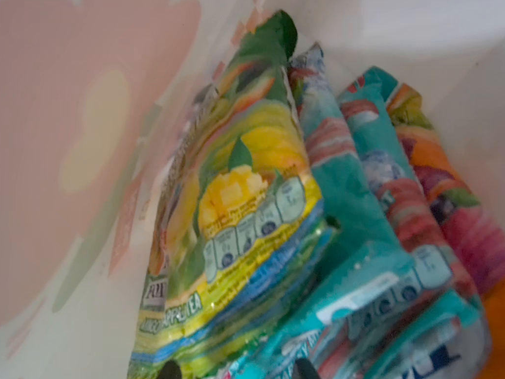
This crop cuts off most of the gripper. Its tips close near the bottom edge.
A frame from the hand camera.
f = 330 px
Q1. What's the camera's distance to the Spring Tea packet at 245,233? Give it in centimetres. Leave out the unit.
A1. 10.1

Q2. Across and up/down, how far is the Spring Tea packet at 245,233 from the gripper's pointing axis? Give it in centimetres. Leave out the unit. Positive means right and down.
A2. [+0.4, -3.0]

